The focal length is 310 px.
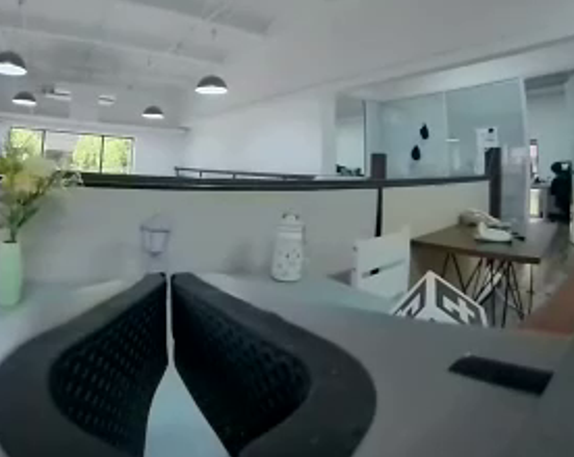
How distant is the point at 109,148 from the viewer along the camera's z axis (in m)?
4.57

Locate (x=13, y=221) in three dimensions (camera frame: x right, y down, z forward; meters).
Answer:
(-0.491, 0.023, 0.447)

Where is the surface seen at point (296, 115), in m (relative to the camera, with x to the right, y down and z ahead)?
(0.217, -1.776, 4.983)

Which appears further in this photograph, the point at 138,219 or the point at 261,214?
the point at 261,214

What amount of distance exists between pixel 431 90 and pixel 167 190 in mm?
5422

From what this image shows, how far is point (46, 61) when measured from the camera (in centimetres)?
391.5

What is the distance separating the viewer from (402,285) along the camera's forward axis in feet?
4.46

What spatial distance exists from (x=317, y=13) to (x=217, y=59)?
230.9cm

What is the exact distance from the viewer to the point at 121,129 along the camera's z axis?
4.74 meters

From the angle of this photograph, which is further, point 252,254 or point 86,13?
point 86,13

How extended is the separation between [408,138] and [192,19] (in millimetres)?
4223

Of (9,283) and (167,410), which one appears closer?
(167,410)

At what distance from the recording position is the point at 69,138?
162.87 inches

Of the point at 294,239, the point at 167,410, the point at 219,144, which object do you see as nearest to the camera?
the point at 167,410

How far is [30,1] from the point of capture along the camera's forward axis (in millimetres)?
2656

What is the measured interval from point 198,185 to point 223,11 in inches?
183.11

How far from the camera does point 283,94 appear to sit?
16.184ft

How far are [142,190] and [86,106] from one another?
5206 mm

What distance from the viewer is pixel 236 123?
556.3 centimetres

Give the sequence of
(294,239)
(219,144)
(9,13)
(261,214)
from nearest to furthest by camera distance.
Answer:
(294,239)
(261,214)
(9,13)
(219,144)

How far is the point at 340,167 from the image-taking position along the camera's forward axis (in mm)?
5985

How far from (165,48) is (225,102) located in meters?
1.57

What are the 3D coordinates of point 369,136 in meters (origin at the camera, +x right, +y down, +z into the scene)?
(1.528, -1.571, 5.761)
